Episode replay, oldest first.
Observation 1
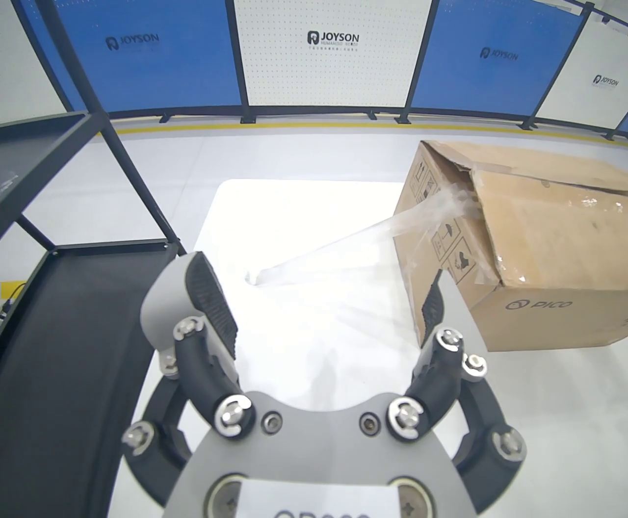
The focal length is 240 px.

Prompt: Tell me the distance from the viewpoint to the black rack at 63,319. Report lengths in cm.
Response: 51.0 cm

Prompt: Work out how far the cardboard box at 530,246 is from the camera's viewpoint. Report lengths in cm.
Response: 18.9 cm

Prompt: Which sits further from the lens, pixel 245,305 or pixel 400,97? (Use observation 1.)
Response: pixel 400,97

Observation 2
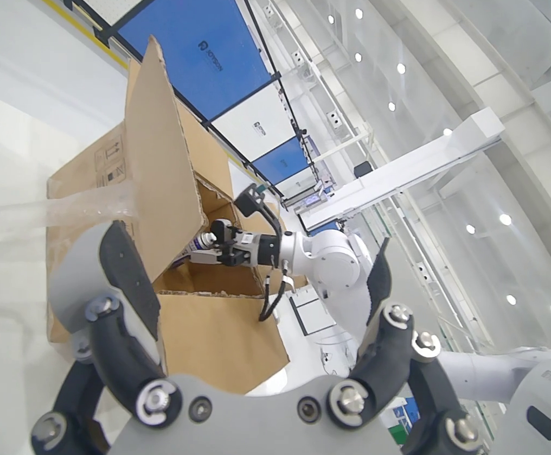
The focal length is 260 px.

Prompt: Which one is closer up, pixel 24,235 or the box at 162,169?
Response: the box at 162,169

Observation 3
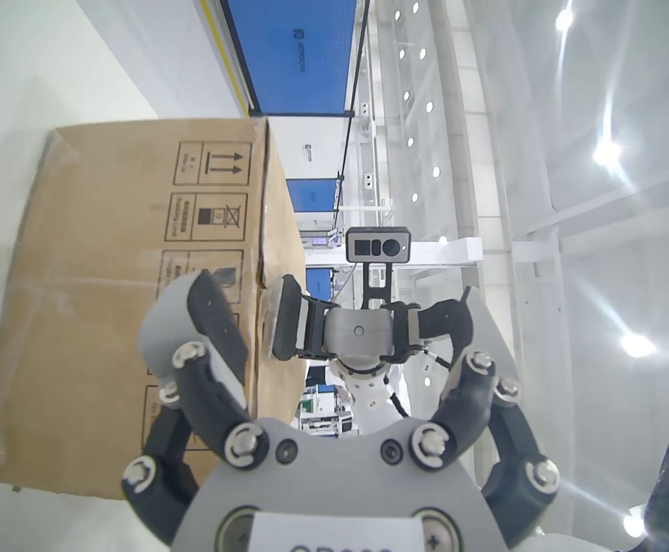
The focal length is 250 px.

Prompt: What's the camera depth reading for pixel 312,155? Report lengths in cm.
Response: 338.4 cm

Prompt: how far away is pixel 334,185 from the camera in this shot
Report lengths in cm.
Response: 413.4 cm

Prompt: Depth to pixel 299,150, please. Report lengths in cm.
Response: 327.8 cm

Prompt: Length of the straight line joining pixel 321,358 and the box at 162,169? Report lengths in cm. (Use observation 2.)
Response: 373.9 cm

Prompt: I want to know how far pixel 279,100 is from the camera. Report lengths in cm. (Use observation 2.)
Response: 334.0 cm

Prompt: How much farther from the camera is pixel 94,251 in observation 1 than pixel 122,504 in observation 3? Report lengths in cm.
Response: 41.6 cm

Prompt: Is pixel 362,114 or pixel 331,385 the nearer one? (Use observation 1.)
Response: pixel 331,385

